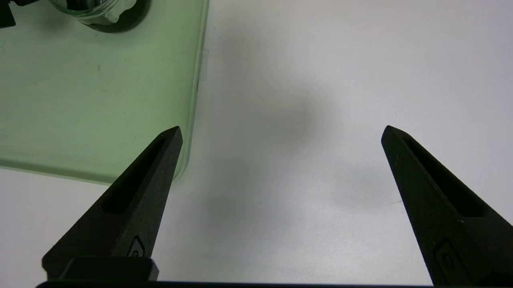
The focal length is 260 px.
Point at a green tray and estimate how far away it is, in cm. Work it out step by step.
Pixel: (98, 87)
Edges: (104, 33), (104, 183)
Apparent size = 183 - 33 = 150 px
Real size ≈ 15.1 cm
Depth = focal length · real size / apparent size = 260 · 15.1 / 150 = 26.2 cm
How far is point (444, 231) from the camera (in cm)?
7.4
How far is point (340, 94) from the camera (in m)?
0.238
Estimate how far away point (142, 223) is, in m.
0.077
